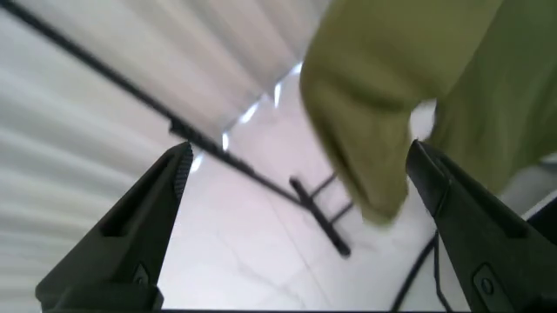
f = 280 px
Q: Would you say pixel (218, 36) or pixel (432, 243) is farther from the camera?
A: Pixel (218, 36)
Q: am i right that pixel (264, 37) is further from camera than pixel (38, 98)
Return a boolean.
A: True
Q: Of pixel (55, 79) and pixel (244, 56), which has the smaller depth?
A: Pixel (55, 79)
Q: Can you tell if pixel (308, 27) is more than 3 meters away from the camera? Return a boolean.
A: False
